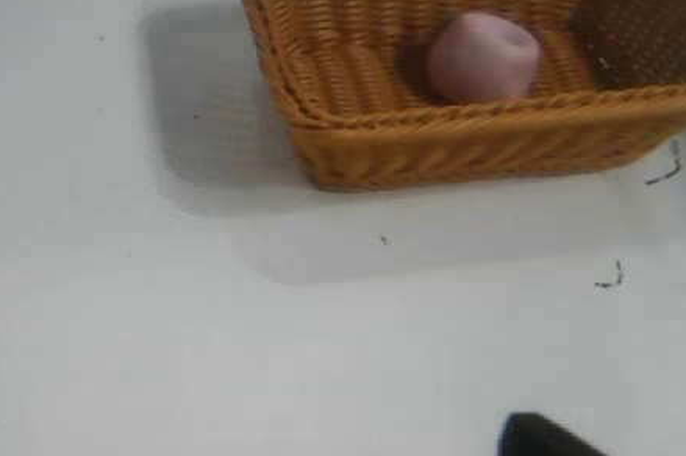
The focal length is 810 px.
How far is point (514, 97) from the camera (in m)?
0.44
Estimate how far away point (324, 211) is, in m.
0.43
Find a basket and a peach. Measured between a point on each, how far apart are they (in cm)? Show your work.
Basket: at (469, 114), depth ≈ 36.8 cm
Peach: at (482, 57), depth ≈ 44.7 cm
Gap across the image ≈ 5.7 cm
Depth gap = 44.7 − 36.8 = 7.9 cm
Straight-line distance = √(gap across the image² + depth gap²) = √(5.7² + 7.9²) = 9.7 cm
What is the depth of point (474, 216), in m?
0.43
